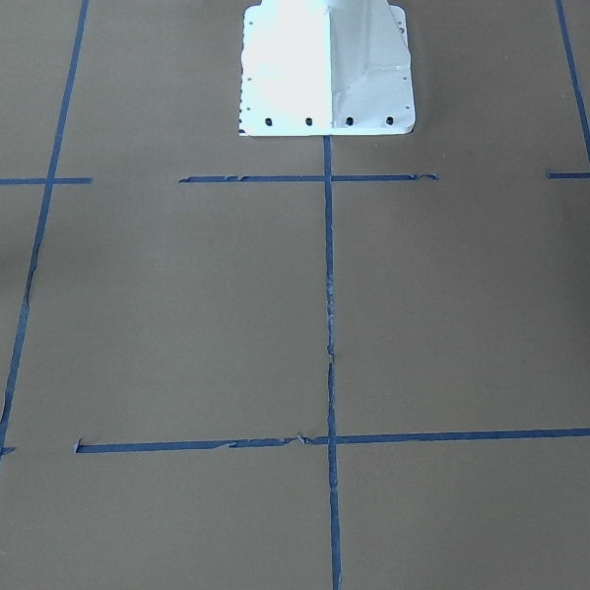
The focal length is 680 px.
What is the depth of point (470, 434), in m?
0.84
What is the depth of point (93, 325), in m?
0.88
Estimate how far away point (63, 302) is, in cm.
89.5
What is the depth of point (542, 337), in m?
0.91
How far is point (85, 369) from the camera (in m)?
0.86
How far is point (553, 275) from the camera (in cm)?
95.1
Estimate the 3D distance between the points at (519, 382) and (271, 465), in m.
0.33
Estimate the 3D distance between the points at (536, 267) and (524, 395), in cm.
19.7
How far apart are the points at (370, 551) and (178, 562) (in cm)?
21.7
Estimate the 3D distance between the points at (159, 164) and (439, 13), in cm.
53.5
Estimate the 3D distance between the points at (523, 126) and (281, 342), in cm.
52.0
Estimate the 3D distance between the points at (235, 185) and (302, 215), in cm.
11.1
